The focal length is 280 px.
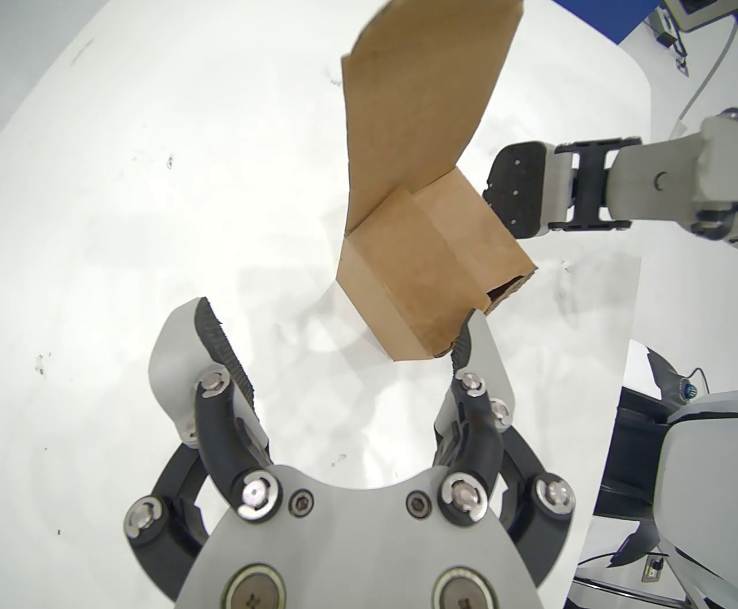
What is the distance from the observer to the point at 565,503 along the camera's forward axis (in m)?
0.066

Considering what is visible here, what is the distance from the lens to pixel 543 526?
2.55 inches

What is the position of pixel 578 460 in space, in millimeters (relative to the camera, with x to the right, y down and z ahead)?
(196, 134, 235)

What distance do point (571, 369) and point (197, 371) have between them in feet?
0.973

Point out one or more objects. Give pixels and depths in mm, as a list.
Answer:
- carton (427, 270): 134 mm

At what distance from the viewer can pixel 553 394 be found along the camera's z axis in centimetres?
23.9

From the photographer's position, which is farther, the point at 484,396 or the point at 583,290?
the point at 583,290

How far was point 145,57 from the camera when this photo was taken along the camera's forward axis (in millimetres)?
216

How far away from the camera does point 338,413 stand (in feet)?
0.675

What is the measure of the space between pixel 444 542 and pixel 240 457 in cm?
5.0

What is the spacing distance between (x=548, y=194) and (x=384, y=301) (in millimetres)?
116

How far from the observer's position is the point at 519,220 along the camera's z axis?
0.172 meters

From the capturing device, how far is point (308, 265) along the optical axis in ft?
0.712

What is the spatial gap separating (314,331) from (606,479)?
2.635 ft

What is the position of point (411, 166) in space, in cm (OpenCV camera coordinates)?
(2.5, -6.9, 13.0)

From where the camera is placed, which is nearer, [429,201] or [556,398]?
[429,201]

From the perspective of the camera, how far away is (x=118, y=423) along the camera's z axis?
0.178 metres

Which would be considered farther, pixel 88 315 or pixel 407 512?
pixel 88 315
